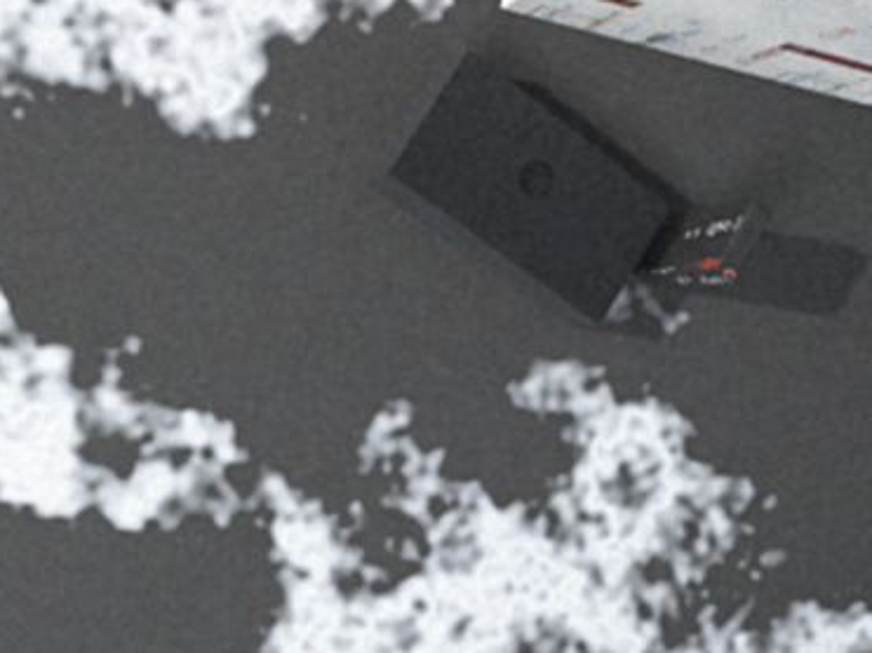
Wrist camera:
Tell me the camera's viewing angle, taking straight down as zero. 17°
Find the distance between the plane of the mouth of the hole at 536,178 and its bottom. 0.3cm
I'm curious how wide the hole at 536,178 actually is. 1.0cm
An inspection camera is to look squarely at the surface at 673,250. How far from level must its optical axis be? 0°
